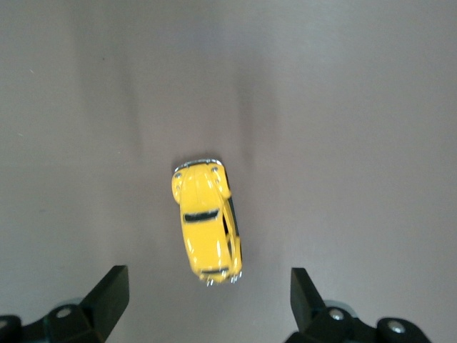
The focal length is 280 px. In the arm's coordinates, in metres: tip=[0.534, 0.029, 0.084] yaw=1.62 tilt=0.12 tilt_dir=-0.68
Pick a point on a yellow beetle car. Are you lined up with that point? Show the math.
Yellow beetle car: pixel (207, 226)
Going straight down, the gripper lands at: (220, 237)
Gap right in the picture ~ -0.011 m
Gap up in the picture ~ 0.010 m
Picture right, in the arm's axes = (cos(yaw), sin(yaw)) = (cos(1.62), sin(1.62)) = (-0.049, 0.999)
Picture up, in the arm's axes = (-sin(yaw), cos(yaw)) = (-0.999, -0.049)
Move = gap right * picture right + gap up * picture up = -0.011 * (-0.049, 0.999) + 0.010 * (-0.999, -0.049) = (-0.009, -0.011) m
Target = tip + move = (0.534, 0.029) + (-0.009, -0.011) = (0.525, 0.018) m
Length of the move = sqrt((-0.009)**2 + (-0.011)**2) = 0.014 m
Lined up (within 0.02 m)? 0.014 < 0.02, so yes
